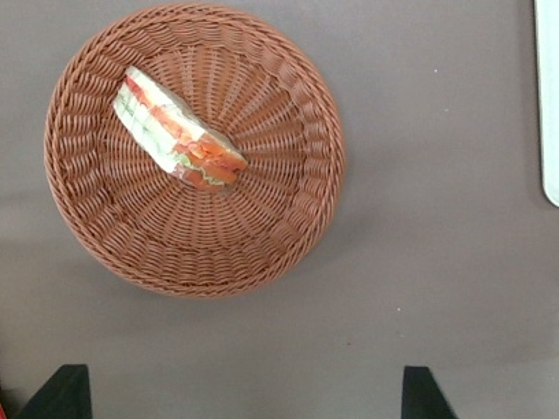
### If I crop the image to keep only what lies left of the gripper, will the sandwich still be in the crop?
yes

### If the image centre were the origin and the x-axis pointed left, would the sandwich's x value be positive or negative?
positive

